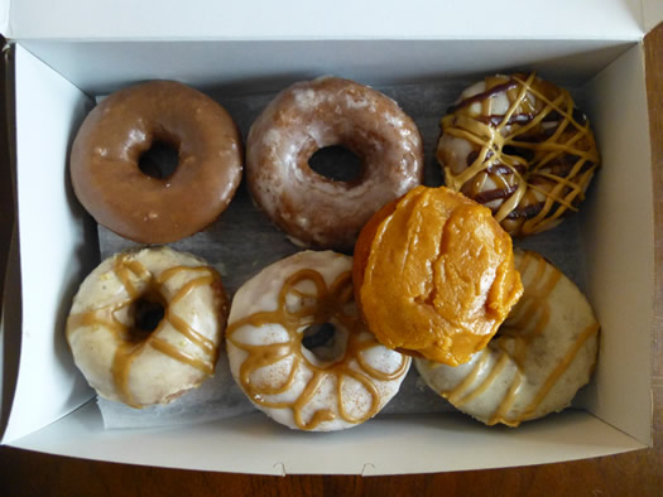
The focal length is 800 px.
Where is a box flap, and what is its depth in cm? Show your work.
Pixel: (336, 448)
Endpoints: (18, 443), (639, 443)
Size in the image = 639 − 18 = 621 px
Actual size ≈ 30.9 cm
Depth = focal length × actual size ÷ size in the image = 800 × 30.9 ÷ 621 = 39.8 cm
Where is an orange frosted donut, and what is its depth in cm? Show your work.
Pixel: (435, 275)
Endpoints: (411, 192), (460, 362)
Size in the image = √((460 − 411)² + (362 − 192)²) = 177 px
Actual size ≈ 7.8 cm
Depth = focal length × actual size ÷ size in the image = 800 × 7.8 ÷ 177 = 35.3 cm
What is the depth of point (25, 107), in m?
0.385
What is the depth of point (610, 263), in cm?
41.1
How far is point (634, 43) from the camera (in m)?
0.382
